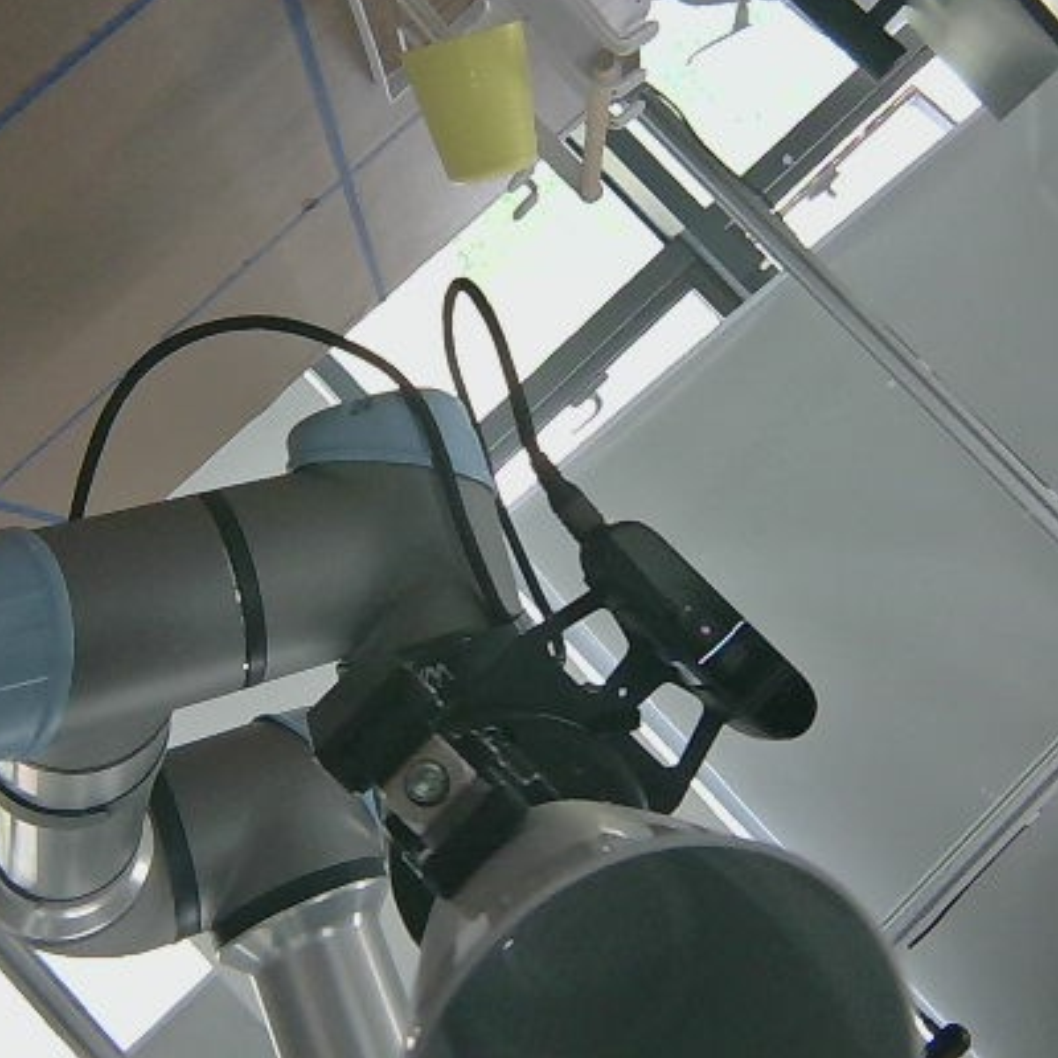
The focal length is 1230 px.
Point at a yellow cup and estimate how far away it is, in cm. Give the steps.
Position in the image: (469, 78)
Edge pixels: (461, 38), (498, 176)
Size in the image = sqrt((498 - 461)^2 + (176 - 38)^2) = 143 px
Actual size ≈ 8.1 cm
Depth = focal length * actual size / size in the image = 1230 * 8.1 / 143 = 69.7 cm
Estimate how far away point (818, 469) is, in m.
2.695
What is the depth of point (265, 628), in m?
0.480
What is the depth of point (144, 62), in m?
0.675
